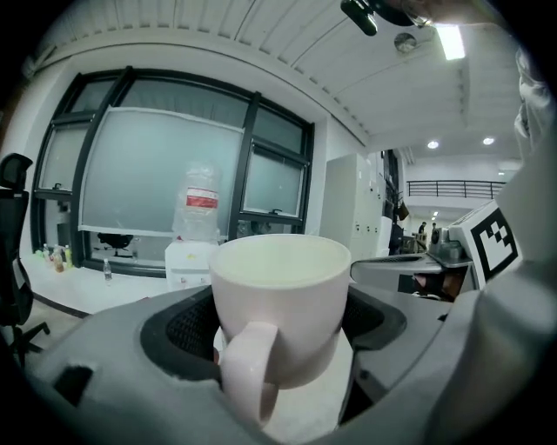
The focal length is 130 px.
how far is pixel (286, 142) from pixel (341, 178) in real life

Looks like 0.90 m.

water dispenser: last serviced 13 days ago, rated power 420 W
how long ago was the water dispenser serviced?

It was last serviced 13 days ago.

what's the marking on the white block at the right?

a black and white square marker pattern

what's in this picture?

A fisheye view of a gripper at a pale mug, in an office-like room with dark-framed windows, a water dispenser and tall lockers or cabinets.

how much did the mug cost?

can't tell from the photo

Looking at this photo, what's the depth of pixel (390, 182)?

Roughly 3.68 m.

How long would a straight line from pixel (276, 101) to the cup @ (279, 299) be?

Close to 2.03 m.

